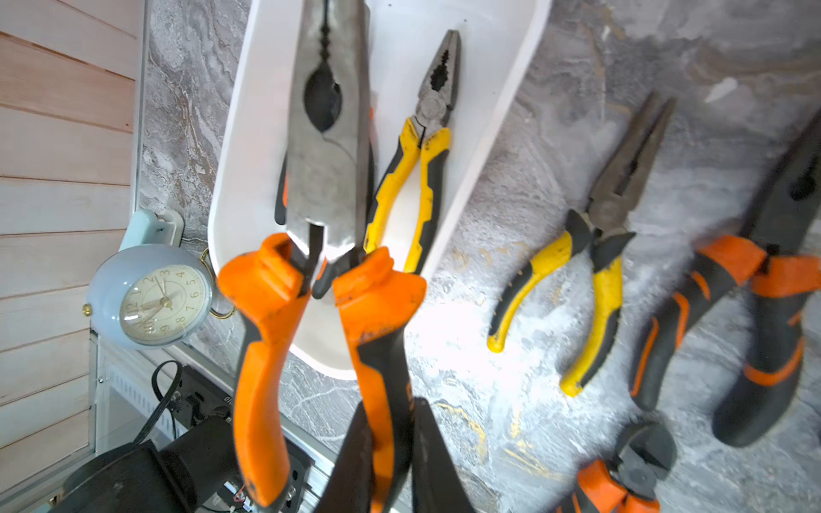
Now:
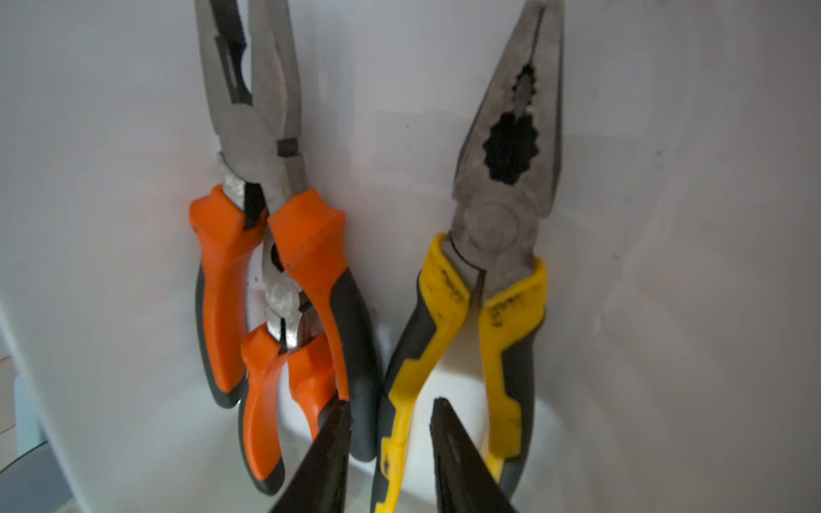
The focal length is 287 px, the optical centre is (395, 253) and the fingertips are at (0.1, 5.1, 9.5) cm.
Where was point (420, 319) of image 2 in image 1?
[398, 154]
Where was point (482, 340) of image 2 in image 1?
[421, 158]
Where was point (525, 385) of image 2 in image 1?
[437, 180]
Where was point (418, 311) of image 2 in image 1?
[397, 152]
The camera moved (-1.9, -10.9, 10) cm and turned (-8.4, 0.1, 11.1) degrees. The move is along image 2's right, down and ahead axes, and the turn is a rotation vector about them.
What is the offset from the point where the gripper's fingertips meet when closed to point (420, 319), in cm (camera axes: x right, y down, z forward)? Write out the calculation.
Same point in image 1: (398, 154)
Lens distortion: small, but non-square pixels can throw off triangulation
Estimated depth ≈ 8.4 cm
Right of the camera = (x - centre x) × depth / focal length = (420 - 395) × 8.4 / 287 = 0.7 cm
Down from the camera = (y - centre y) × depth / focal length = (319 - 253) × 8.4 / 287 = 1.9 cm
Offset = (right, down, depth) - fingertips = (0.7, 1.9, 8.4) - (0.1, 5.1, 9.5) = (0.6, -3.2, -1.1) cm
Is that point where the fingertips would close? no
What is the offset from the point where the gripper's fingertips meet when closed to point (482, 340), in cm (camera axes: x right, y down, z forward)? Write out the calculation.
Same point in image 1: (421, 158)
Lens distortion: small, but non-square pixels can throw off triangulation
Estimated depth ≈ 8.0 cm
Right of the camera = (x - centre x) × depth / focal length = (482 - 395) × 8.0 / 287 = 2.4 cm
Down from the camera = (y - centre y) × depth / focal length = (340 - 253) × 8.0 / 287 = 2.4 cm
Offset = (right, down, depth) - fingertips = (2.4, 2.4, 8.0) - (0.1, 5.1, 9.5) = (2.3, -2.7, -1.5) cm
Is that point where the fingertips would close? no
